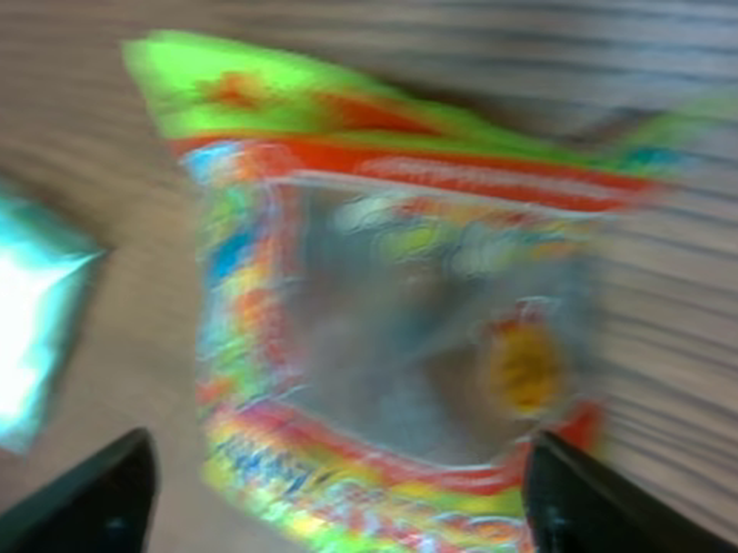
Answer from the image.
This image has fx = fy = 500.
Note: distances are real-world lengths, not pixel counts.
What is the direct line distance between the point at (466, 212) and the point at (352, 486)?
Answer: About 9.5 cm
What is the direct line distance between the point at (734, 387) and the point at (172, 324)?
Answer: About 18.3 cm
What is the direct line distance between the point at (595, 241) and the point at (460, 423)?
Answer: About 6.5 cm
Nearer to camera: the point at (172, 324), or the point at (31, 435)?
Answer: The point at (172, 324)
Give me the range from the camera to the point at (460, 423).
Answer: About 15.2 cm
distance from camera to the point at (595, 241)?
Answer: About 13.9 cm
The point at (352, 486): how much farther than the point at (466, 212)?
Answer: About 2.3 cm
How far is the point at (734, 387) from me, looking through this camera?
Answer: About 14.1 cm
